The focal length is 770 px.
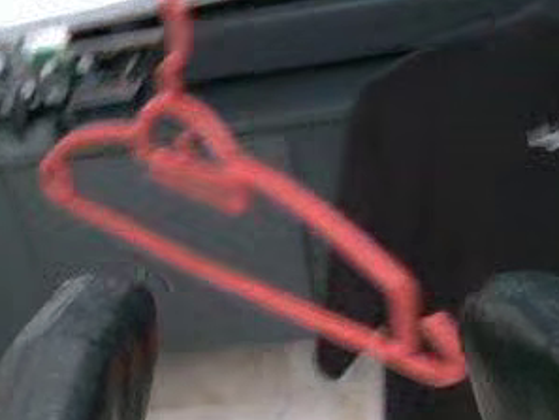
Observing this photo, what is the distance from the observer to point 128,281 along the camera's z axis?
92mm

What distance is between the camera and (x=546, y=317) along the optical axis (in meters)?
0.084

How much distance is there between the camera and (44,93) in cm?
107.2

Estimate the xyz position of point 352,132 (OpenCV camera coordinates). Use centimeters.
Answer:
(5.3, -5.5, 56.5)

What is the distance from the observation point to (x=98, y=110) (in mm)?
1032

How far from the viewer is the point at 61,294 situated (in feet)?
0.288

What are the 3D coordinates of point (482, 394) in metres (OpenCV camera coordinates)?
(0.026, 0.023, 0.096)

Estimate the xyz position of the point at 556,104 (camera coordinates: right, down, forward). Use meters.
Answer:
(0.167, -0.063, 0.473)

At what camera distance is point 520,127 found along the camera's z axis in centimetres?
49.2

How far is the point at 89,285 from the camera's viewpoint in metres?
0.089

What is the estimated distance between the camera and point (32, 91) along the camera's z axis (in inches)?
42.63

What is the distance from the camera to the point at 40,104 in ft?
3.476
